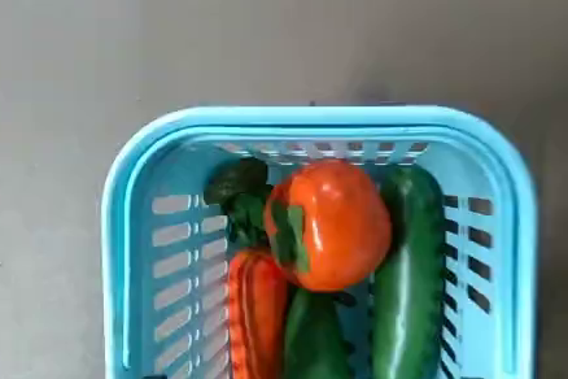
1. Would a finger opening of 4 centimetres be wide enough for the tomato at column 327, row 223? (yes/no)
No.
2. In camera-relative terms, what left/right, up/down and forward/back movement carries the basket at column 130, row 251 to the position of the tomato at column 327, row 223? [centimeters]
9.1 centimetres right, 1.1 centimetres up, 6.0 centimetres forward.
